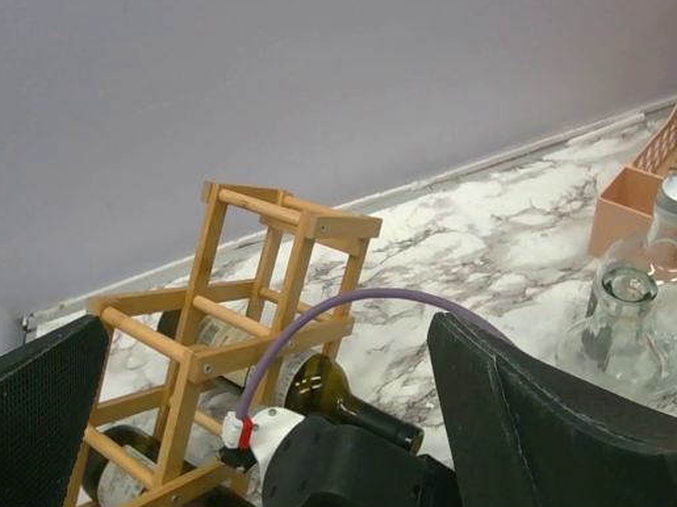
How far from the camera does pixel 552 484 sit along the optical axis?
8.6cm

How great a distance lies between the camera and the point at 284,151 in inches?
29.51

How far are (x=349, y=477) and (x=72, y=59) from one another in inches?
21.10

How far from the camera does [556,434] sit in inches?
3.34

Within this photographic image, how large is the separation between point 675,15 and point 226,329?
0.727 meters

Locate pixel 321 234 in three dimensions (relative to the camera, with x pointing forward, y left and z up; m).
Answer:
(0.483, 0.015, 0.016)

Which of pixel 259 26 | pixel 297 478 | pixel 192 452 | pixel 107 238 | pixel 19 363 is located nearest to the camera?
pixel 19 363

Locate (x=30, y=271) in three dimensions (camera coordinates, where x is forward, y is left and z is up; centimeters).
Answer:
(75.4, 42.6, -2.4)

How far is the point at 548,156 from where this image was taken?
83.0cm

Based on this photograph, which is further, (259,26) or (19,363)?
(259,26)

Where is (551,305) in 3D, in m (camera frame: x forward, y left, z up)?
(0.659, -0.238, -0.058)

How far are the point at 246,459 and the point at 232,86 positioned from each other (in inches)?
17.68

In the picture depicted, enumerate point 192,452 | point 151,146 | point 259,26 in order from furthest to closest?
point 151,146, point 259,26, point 192,452

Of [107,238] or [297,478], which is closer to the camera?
[297,478]

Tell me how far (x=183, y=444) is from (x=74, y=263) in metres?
0.454

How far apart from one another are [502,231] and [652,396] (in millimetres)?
263

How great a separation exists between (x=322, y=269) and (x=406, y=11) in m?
0.333

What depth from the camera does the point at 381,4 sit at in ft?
2.149

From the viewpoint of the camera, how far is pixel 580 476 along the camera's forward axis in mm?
78

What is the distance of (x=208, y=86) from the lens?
65.7 centimetres

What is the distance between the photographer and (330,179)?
2.636ft

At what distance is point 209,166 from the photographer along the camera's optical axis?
0.729 meters

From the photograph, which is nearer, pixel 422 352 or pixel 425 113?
pixel 422 352
